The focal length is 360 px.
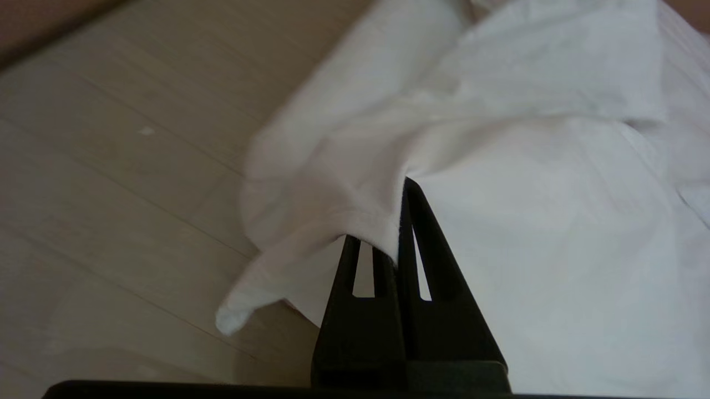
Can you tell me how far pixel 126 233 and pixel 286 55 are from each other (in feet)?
2.687

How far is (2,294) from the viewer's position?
27.22 inches

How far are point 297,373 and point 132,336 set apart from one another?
1.187 ft

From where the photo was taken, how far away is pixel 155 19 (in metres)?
1.122

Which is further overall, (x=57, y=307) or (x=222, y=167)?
(x=222, y=167)

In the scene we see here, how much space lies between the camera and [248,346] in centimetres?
82.4

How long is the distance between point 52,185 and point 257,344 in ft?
1.920

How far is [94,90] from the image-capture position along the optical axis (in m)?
0.937

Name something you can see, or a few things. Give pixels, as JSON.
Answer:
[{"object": "duvet", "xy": [527, 232]}]

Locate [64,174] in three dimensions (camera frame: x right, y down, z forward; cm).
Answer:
(-67.4, -6.9, 82.2)

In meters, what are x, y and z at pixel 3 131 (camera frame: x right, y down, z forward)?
(-0.801, -0.166, 0.810)

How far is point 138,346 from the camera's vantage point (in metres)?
0.743

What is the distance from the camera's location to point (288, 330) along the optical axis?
0.872m

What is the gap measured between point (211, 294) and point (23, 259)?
14.58 inches

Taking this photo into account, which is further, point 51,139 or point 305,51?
point 305,51

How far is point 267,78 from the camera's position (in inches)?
47.59

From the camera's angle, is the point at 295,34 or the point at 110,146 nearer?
the point at 110,146

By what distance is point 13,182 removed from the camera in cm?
77.6
